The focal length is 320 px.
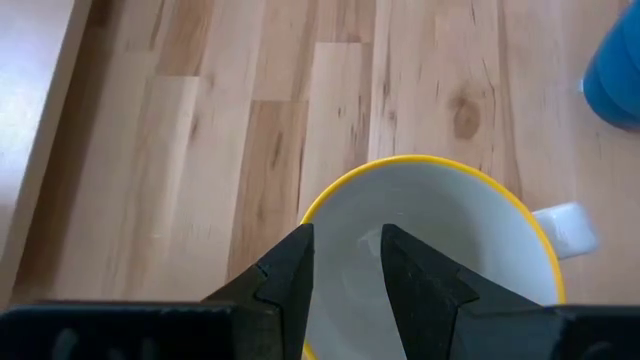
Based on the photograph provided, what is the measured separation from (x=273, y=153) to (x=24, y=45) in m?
0.183

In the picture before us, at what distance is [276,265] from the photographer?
0.075 meters

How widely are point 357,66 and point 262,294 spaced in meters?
0.210

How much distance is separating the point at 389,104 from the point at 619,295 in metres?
0.180

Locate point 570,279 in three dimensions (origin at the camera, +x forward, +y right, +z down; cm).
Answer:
(19.2, 14.9, 5.8)

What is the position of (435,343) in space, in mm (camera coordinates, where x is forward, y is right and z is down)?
(68, 24, 34)

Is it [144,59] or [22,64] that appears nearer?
[22,64]

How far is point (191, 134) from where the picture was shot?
24.0cm

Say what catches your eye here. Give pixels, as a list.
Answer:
- yellow-rimmed mug (480, 225)

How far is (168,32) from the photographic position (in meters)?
0.264

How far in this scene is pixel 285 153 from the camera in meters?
0.229

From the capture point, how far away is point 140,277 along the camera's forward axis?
0.720 ft

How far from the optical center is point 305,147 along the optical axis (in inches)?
9.00

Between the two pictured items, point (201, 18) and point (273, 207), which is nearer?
point (273, 207)

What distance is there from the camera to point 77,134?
250mm

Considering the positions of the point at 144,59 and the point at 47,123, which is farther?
the point at 144,59

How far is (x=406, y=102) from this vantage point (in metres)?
0.228

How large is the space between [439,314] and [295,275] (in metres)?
0.031
